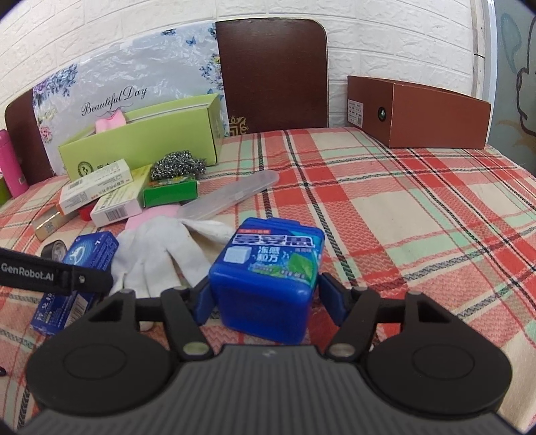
**Which one is closer up, the tablet box @ (87,257) or the blue square gum tub?**
The blue square gum tub

**More than 9 cm wide: is that true of the blue square gum tub? (yes/no)**
No

**Which sits further from the lens, the brown box @ (418,113) or the plaid cloth?**
The brown box

